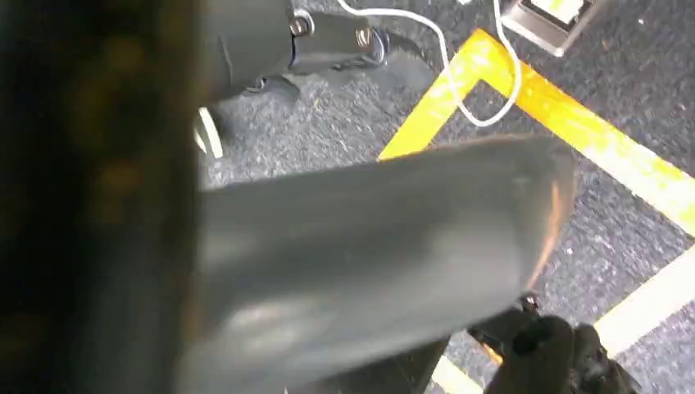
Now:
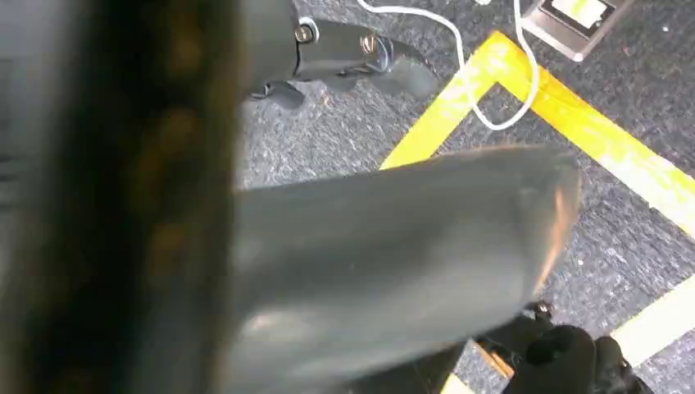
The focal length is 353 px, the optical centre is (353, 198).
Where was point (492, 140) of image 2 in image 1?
[479, 136]
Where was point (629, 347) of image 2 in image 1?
[618, 330]
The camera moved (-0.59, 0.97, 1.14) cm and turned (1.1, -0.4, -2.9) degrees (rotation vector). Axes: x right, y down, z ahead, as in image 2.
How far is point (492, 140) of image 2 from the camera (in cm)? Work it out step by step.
In image 1: (479, 136)
Lens distortion: small
Corrected for the turn = (479, 136) rotated by (-1.1, 0.4, 2.9) degrees = (484, 149)
Shift in y = 149 - 140 = 9 px, too small to triangulate
Depth by eye ≈ 44.4 cm
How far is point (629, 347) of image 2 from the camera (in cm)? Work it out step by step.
In image 1: (618, 330)
Lens distortion: small
Corrected for the turn = (618, 330) rotated by (-1.1, 0.4, 2.9) degrees = (617, 352)
Shift in x = 617 - 629 = -12 px
Pixels from centre = 617 - 353 = 264 px
Depth = (focal length × move right - pixels from centre × move ahead) / shift = (353 × (-0.59) - 264 × 1.14) / (-12) = (-208.27 - 300.96) / (-12) = -509.23 / (-12) = 42.4 cm
